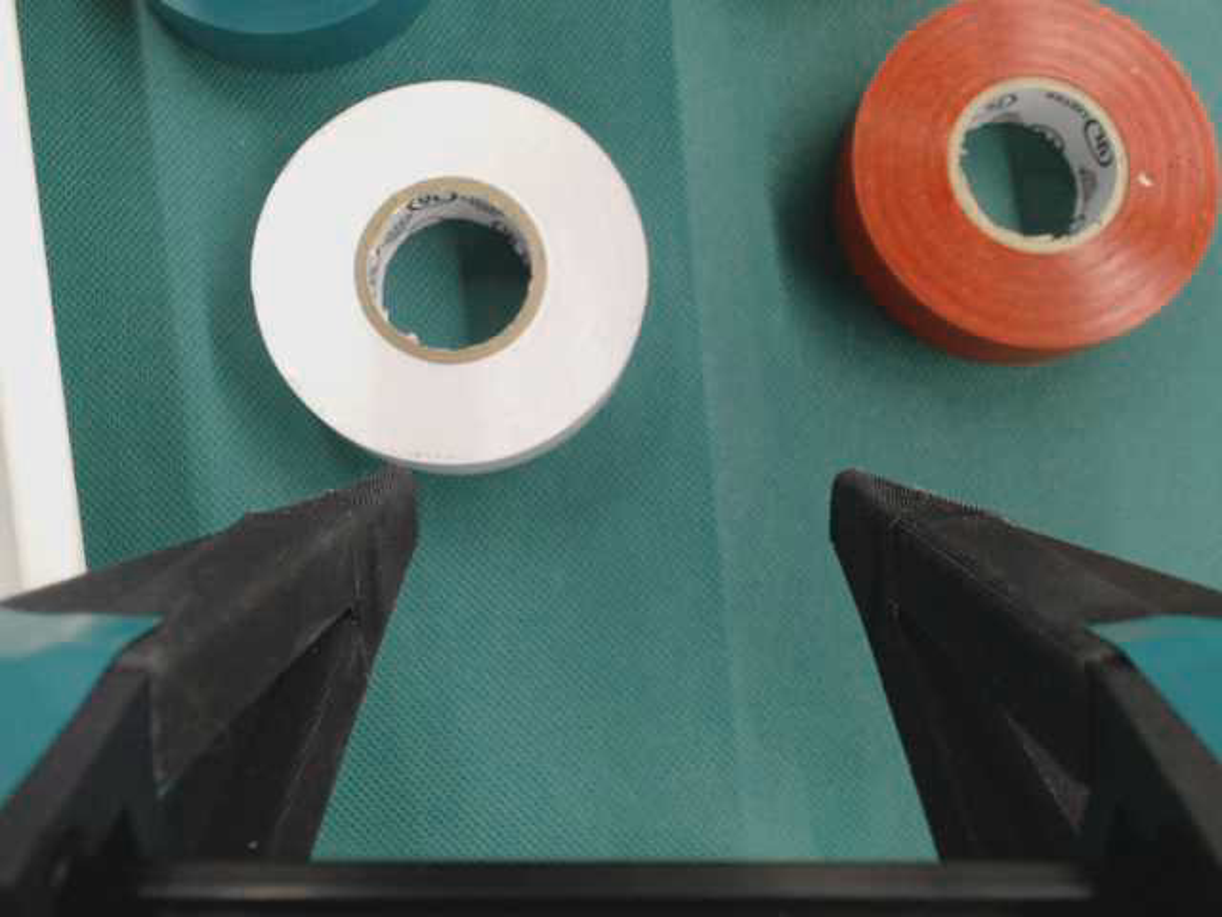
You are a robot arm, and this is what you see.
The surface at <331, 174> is 0.7 in above the work surface.
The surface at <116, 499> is 0.0 in above the work surface.
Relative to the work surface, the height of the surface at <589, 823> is 0.0 in.
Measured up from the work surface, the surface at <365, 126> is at 0.7 in.
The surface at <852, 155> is 0.7 in above the work surface.
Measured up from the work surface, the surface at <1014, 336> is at 0.8 in.
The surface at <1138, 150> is 0.8 in above the work surface.
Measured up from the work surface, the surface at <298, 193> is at 0.7 in.
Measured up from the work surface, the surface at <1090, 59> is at 0.8 in.
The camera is 9.7 in above the work surface.
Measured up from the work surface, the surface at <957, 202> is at 0.8 in.
